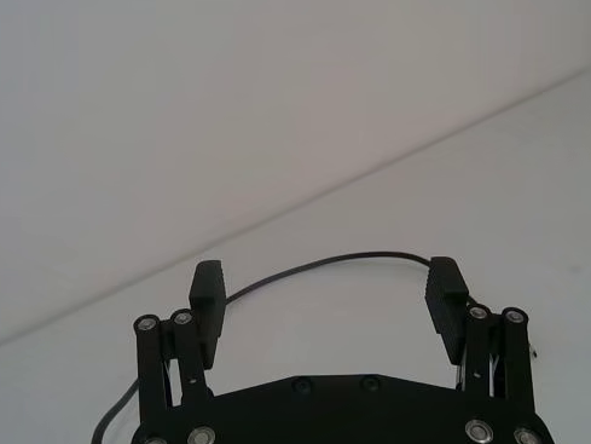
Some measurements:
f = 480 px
Which sits in front relative to the camera, the point at column 271, row 117 or the point at column 24, row 74? Reply in plain English.
Answer:
The point at column 24, row 74 is nearer.
What's the distance between the point at column 24, row 74 and the point at column 372, row 62? Reply in plain English.
Answer:
Straight line: 13.2 inches.
Depth reading at the point at column 522, row 4? Reply in plain English.
Answer:
Its depth is about 23.3 inches.
